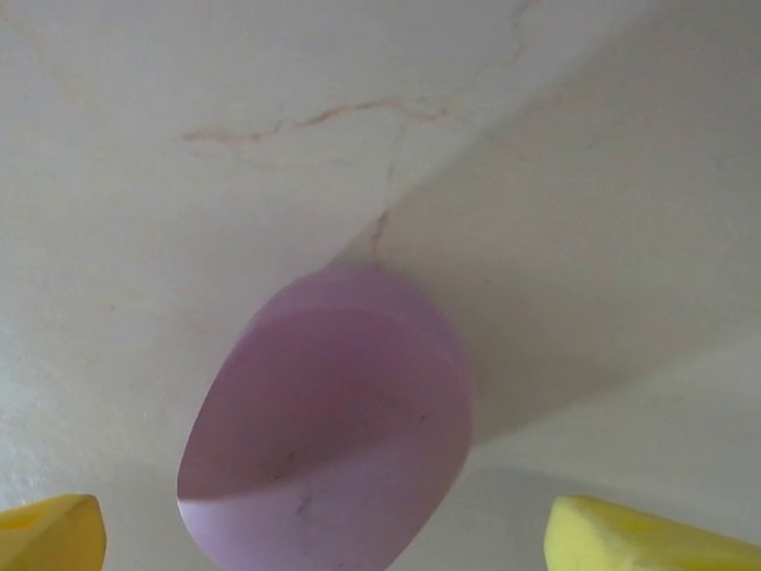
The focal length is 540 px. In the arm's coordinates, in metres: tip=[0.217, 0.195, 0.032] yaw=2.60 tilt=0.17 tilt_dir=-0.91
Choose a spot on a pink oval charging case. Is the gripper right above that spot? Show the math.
Pink oval charging case: at (328, 446)
Where the gripper would land: (325, 523)
Gap right in the image ~ 0.002 m
Gap up in the image ~ 0.021 m
Image right, in the arm's axes = (cos(yaw), sin(yaw)) = (cos(2.60), sin(2.60)) = (-0.857, 0.516)
Image up, in the arm's axes = (-sin(yaw), cos(yaw)) = (-0.516, -0.857)
Move = gap right * image right + gap up * image up = 0.002 * (-0.857, 0.516) + 0.021 * (-0.516, -0.857) = (-0.013, -0.017) m
New position = tip + move = (0.217, 0.195) + (-0.013, -0.017) = (0.204, 0.178) m
Length of the move = sqrt((-0.013)**2 + (-0.017)**2) = 0.021 m
Lined up (within 0.02 m)? 0.021 >= 0.02, so no
